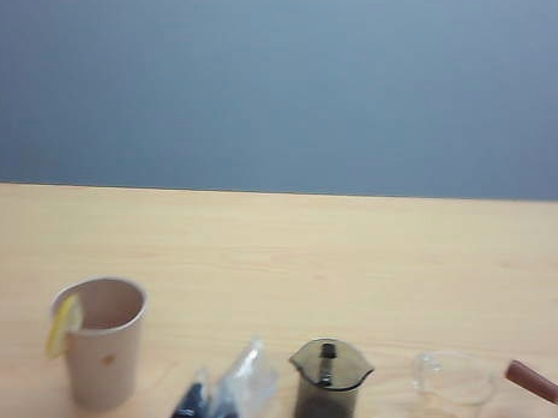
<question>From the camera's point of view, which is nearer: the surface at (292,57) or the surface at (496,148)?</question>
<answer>The surface at (292,57)</answer>
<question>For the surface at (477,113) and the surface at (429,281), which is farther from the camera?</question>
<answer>The surface at (477,113)</answer>
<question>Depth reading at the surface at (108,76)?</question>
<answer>173 centimetres</answer>
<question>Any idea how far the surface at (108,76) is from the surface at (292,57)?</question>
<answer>60 centimetres</answer>
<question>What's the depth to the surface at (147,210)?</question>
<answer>78 centimetres</answer>
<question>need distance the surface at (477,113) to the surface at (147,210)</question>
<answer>155 centimetres</answer>
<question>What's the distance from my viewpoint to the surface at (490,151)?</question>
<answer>208 centimetres</answer>
